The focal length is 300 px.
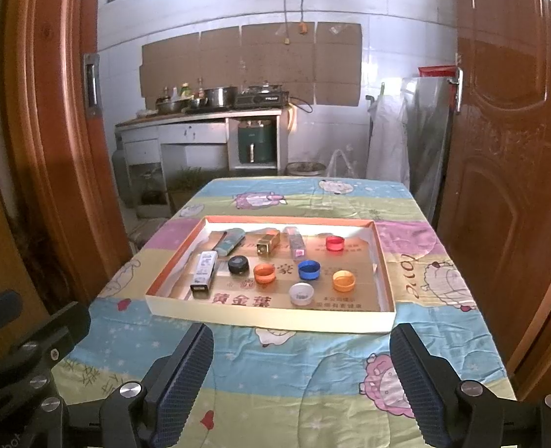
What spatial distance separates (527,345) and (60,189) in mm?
942

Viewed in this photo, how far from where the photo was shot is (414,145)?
164.8cm

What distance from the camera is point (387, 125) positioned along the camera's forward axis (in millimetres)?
1461

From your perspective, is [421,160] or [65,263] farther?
[421,160]

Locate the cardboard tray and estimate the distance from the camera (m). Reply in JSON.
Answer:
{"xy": [261, 309], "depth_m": 0.321}

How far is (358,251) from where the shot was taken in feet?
1.51

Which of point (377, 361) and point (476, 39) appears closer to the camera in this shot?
point (377, 361)

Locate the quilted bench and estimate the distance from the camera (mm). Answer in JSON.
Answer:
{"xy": [310, 403], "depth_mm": 242}

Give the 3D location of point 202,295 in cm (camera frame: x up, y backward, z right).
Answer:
(-9.5, -39.1, -10.0)

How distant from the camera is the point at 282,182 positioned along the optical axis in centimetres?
78.9

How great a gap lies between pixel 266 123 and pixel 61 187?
167.3 cm

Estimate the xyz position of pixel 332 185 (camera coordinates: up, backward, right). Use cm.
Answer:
(9.9, -75.9, 14.3)

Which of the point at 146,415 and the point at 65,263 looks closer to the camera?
the point at 146,415

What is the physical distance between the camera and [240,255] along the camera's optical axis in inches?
17.47

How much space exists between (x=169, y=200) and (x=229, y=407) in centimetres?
207.1

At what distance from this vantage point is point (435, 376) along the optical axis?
74 mm

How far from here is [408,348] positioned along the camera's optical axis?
0.09 metres

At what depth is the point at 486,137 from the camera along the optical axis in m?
0.75

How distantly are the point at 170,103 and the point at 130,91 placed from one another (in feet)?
2.62
